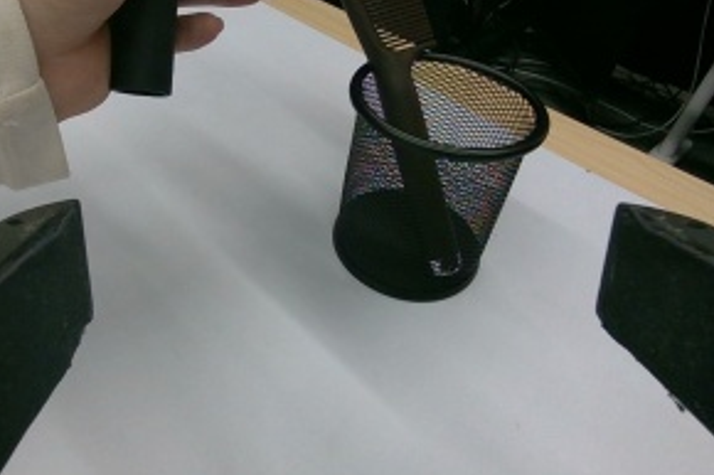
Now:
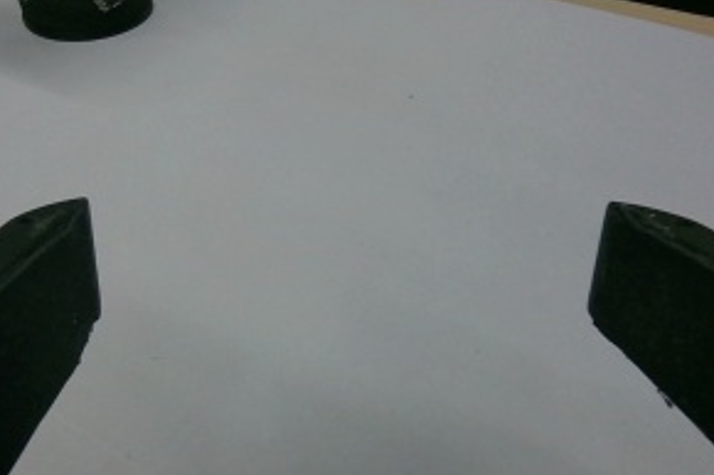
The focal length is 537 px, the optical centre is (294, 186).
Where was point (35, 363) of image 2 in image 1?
on the gripper
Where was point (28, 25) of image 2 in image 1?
[338, 250]
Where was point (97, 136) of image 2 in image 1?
out of view
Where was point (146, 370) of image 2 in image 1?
out of view
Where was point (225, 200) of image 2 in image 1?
out of view
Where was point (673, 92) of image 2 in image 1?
out of view
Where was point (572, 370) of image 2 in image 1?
out of view
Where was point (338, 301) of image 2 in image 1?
out of view
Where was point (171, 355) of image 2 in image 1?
out of view
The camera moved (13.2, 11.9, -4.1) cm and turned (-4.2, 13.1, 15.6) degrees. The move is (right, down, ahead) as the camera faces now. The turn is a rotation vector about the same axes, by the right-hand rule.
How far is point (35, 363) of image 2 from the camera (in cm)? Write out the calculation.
Same point in image 1: it moves with the camera, so can't triangulate
Estimated depth ≈ 6.9 cm
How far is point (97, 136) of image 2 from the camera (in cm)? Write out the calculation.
Same point in image 1: out of view, so can't triangulate
Estimated depth ≈ 25.9 cm
